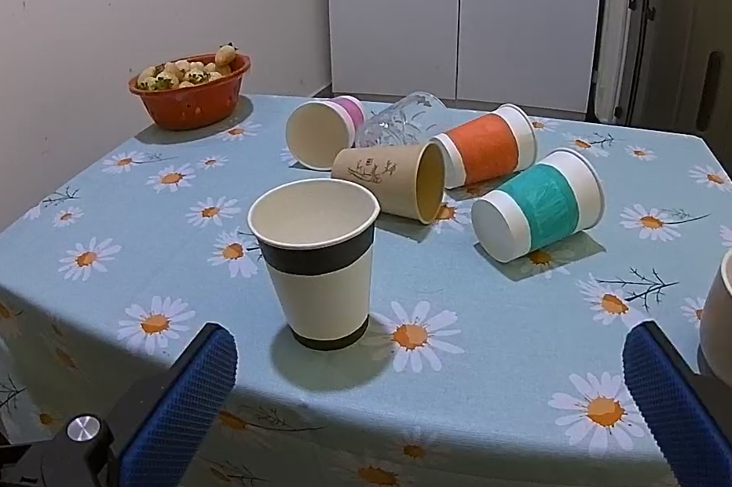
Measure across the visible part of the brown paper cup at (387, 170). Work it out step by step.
Actual size ≈ 5.7 cm
Endpoints: (386, 146), (391, 213)
Apparent size = √((391 - 386)² + (213 - 146)²) = 67 px
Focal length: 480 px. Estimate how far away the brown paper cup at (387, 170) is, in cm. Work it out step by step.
Distance from the camera = focal length · actual size / apparent size = 480 · 5.7 / 67 = 40.8 cm
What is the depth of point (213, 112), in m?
0.615
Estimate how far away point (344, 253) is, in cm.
25.6
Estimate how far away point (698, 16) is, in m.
1.034
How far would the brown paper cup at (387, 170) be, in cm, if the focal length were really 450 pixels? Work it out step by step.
Distance from the camera = focal length · actual size / apparent size = 450 · 5.7 / 67 = 38.3 cm
